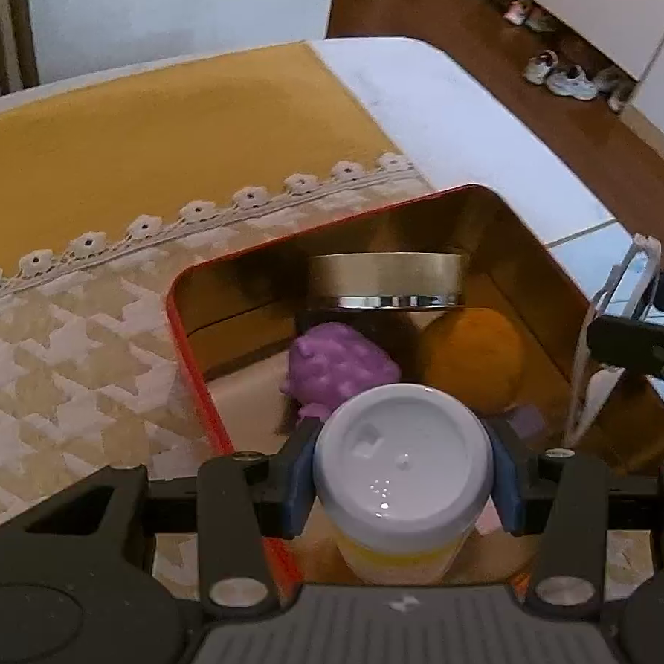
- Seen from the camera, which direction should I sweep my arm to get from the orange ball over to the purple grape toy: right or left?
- left
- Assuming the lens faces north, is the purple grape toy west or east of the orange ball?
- west
